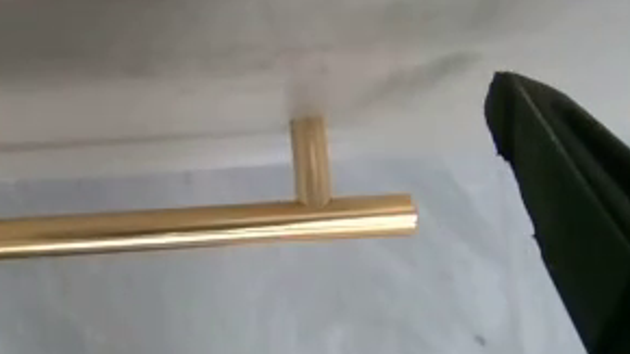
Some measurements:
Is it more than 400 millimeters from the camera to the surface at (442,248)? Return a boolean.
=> True
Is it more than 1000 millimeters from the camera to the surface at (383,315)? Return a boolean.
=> False
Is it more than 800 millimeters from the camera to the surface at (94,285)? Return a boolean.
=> False
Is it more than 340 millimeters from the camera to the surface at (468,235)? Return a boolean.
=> True
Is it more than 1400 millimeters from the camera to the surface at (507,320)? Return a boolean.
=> False
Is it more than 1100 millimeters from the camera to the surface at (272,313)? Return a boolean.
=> False
